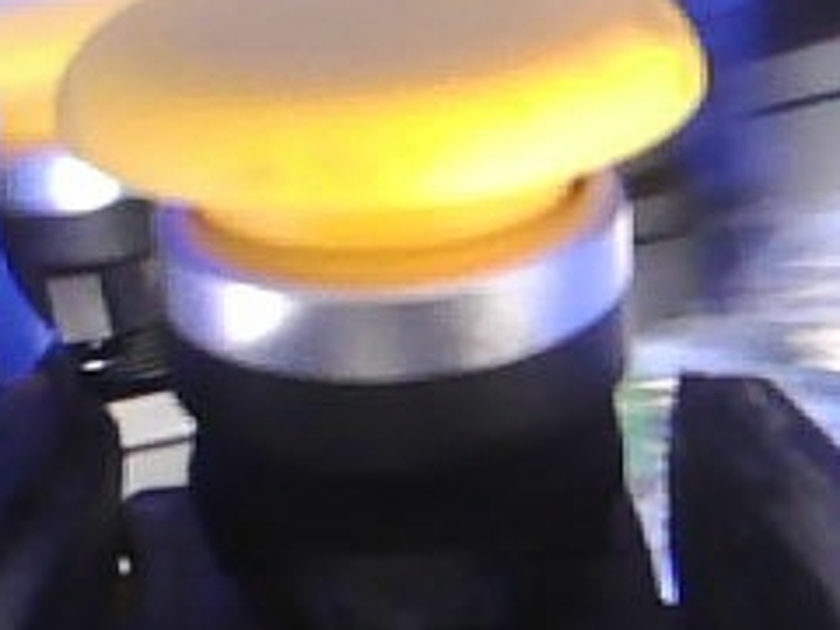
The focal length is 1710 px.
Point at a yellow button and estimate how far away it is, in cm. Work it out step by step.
Location: (372, 96)
Edge pixels: (61, 99), (698, 99)
Span in the image = 698 - 61 = 637 px
True span: about 3.4 cm
Distance = focal length * true span / span in the image = 1710 * 3.4 / 637 = 9.1 cm
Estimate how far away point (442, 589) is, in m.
0.093
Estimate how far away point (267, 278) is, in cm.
8.9
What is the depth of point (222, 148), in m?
0.086
